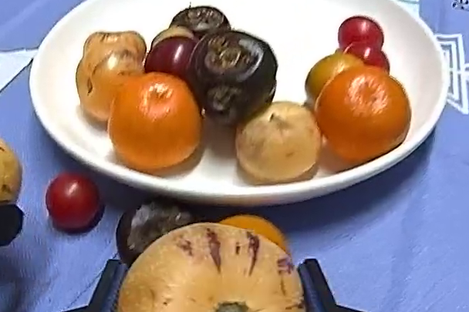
If the dark fruit at pixel 232,71 and the red tomato at pixel 73,202 were both measured, the longer would be the dark fruit.
direction to move the dark fruit at pixel 232,71 to reach the red tomato at pixel 73,202, left or right: left
The way the dark fruit at pixel 232,71 must go, vertically in the frame, to land at the red tomato at pixel 73,202 is down.
